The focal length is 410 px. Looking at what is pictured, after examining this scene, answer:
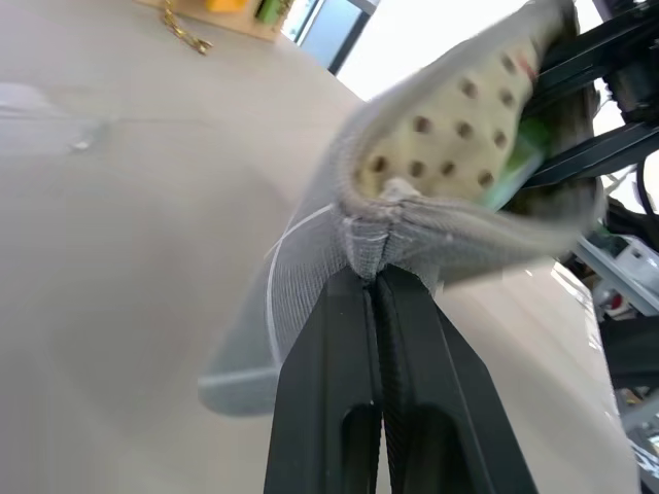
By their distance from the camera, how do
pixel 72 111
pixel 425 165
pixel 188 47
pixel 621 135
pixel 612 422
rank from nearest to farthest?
pixel 425 165 < pixel 621 135 < pixel 72 111 < pixel 612 422 < pixel 188 47

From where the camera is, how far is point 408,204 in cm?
7.6

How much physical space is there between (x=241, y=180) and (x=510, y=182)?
0.174 m

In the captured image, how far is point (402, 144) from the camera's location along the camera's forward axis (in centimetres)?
9.8

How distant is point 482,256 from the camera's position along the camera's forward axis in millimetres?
88

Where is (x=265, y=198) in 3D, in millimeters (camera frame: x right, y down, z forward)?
(-41, -34, 265)

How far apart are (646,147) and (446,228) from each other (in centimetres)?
11.7

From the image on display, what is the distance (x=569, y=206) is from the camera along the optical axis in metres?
0.157

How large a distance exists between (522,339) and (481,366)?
30.4 centimetres

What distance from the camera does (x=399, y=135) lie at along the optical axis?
0.098 meters

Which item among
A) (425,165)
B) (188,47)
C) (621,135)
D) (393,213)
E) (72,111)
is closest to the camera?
(393,213)

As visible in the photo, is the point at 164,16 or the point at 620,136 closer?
the point at 620,136

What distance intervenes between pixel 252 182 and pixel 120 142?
0.081 meters

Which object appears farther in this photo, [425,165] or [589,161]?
[589,161]

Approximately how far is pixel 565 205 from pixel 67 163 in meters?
0.220

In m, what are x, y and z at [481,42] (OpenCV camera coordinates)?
(0.048, -0.066, 0.128)

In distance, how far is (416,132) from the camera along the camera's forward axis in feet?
0.342

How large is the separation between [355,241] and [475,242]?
2.5 centimetres

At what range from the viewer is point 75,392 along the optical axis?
0.402 feet

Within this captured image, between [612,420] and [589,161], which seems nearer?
[589,161]

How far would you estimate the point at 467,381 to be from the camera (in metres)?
0.062

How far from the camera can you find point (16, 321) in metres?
0.128

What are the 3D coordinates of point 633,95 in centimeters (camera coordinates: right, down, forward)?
(11.3, -5.8, 14.9)
